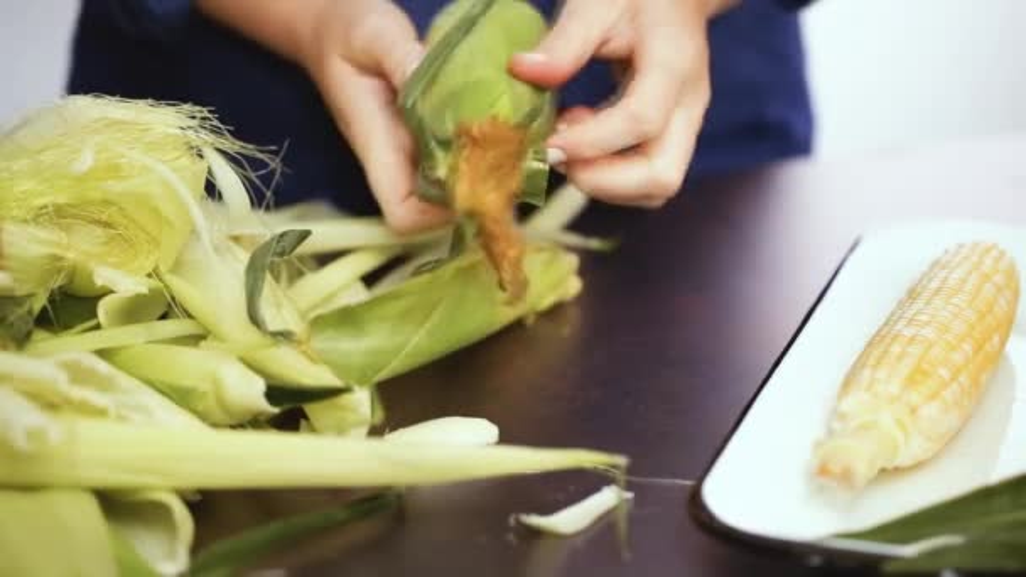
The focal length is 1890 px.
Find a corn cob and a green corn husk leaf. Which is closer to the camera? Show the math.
Corn cob: at (922, 366), depth ≈ 96.0 cm
Green corn husk leaf: at (436, 314), depth ≈ 110.8 cm
Comparison: 96.0 < 110.8
Closer: corn cob
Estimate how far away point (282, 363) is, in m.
1.032
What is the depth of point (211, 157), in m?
1.105
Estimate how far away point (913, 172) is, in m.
1.537
